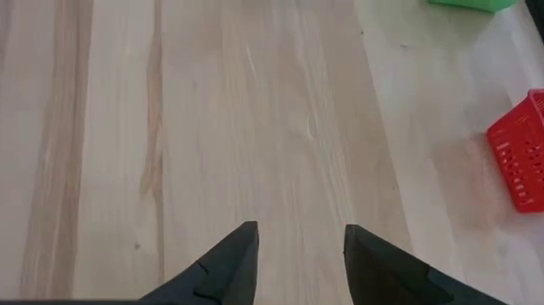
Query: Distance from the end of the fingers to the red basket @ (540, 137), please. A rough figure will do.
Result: around 11 in
